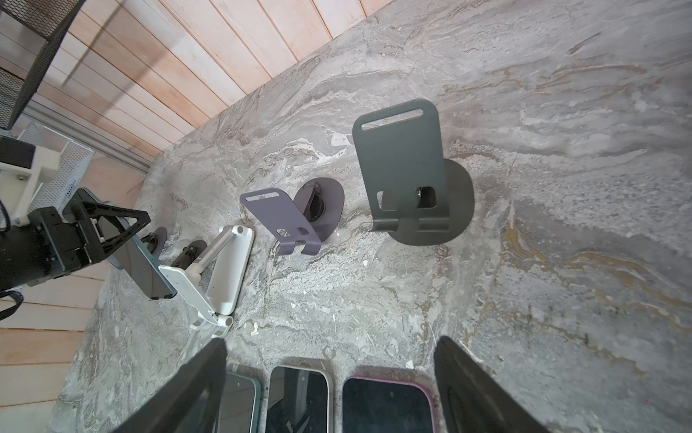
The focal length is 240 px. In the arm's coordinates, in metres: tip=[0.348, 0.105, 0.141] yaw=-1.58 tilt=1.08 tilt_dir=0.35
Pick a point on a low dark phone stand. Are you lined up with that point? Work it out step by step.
Low dark phone stand: at (424, 212)
Spot straight below the gripper: (416, 350)
Offset right in the image: about 0.034 m
Offset up in the image: about 0.083 m
Image right, in the arm's axes = (cos(yaw), sin(yaw)) = (cos(-1.58), sin(-1.58)) = (-0.009, -1.000)
Image up, in the arm's axes = (-sin(yaw), cos(yaw)) = (1.000, -0.009)
Move = offset right * image right + offset up * image up = 0.034 * (-0.009, -1.000) + 0.083 * (1.000, -0.009) = (0.083, -0.035) m
New position = tip + move = (0.348, 0.105) + (0.083, -0.035) = (0.431, 0.070) m
Distance to move = sqrt(0.083^2 + (-0.035)^2) = 0.090 m
Lined up (within 0.02 m)? 0.090 >= 0.02, so no
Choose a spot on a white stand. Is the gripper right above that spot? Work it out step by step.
White stand: at (231, 245)
Spot straight below the gripper: (416, 350)
Offset right in the image: about -0.238 m
Offset up in the image: about 0.131 m
Image right, in the arm's axes = (cos(yaw), sin(yaw)) = (cos(-1.58), sin(-1.58)) = (-0.009, -1.000)
Image up, in the arm's axes = (-sin(yaw), cos(yaw)) = (1.000, -0.009)
Move = offset right * image right + offset up * image up = -0.238 * (-0.009, -1.000) + 0.131 * (1.000, -0.009) = (0.133, 0.237) m
New position = tip + move = (0.348, 0.105) + (0.133, 0.237) = (0.481, 0.342) m
Distance to move = sqrt(0.133^2 + 0.237^2) = 0.272 m
Lined up (within 0.02 m)? 0.272 >= 0.02, so no
